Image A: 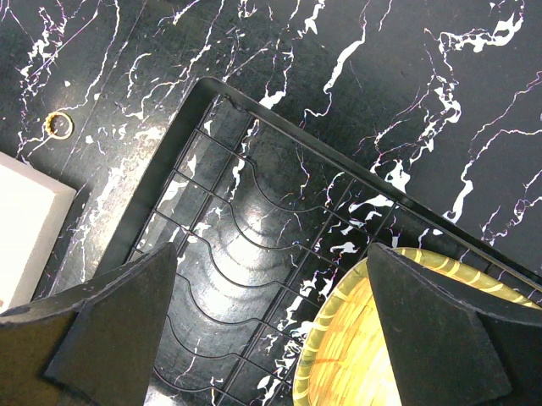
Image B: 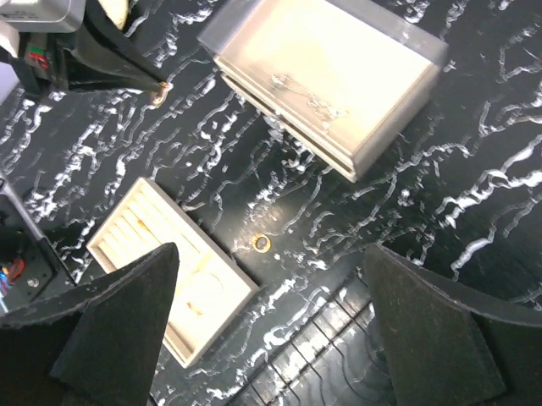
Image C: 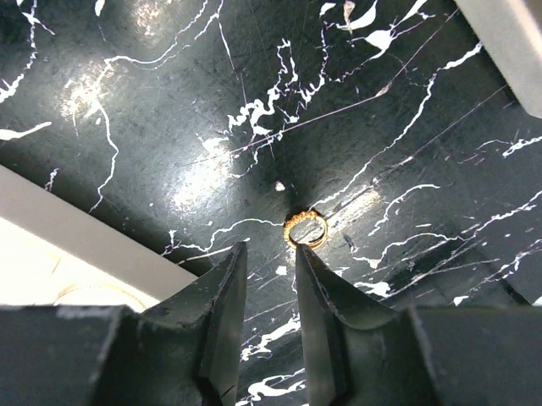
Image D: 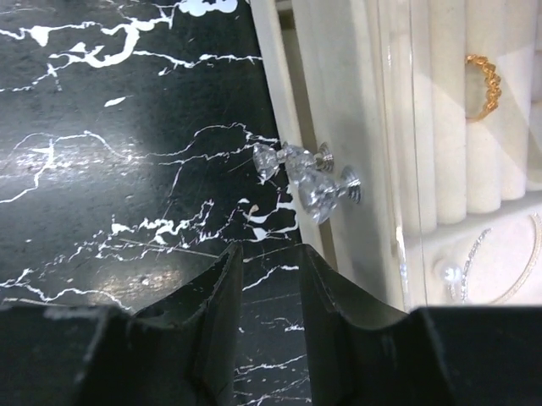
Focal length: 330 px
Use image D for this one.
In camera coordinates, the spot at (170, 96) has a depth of 170 millimetres.
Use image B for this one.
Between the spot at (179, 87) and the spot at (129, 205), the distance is 195 millimetres.
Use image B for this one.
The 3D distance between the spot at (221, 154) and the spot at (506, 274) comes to 373 millimetres.
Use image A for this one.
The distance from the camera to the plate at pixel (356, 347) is 257 millimetres.
